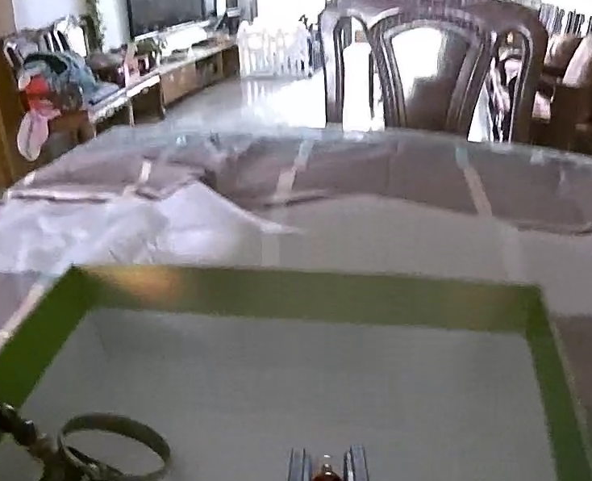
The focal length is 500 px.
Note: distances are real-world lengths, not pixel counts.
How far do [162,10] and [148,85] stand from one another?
1.275m

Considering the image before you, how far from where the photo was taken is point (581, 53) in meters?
2.217

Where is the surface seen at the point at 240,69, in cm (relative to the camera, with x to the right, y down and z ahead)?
(-56.7, -174.9, 481.8)

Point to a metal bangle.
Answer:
(116, 450)

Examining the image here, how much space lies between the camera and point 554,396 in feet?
0.637

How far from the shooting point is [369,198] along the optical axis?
1.578ft

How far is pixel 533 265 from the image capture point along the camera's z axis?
0.363 meters

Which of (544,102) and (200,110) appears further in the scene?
(200,110)

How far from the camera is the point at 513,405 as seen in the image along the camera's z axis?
22.8 cm

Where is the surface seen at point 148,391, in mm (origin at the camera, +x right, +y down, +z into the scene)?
(-92, 89, 284)

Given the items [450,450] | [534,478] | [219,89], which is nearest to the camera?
[534,478]

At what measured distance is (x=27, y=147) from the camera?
282.9 centimetres

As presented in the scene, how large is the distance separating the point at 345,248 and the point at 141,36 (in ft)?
13.781

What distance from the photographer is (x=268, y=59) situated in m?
4.719

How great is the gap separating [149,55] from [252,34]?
4.445 feet

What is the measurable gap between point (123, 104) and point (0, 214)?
2.868 metres

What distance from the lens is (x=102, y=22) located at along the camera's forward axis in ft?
11.625

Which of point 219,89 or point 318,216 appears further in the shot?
point 219,89

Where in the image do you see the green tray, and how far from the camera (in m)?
[562, 396], 0.183 m
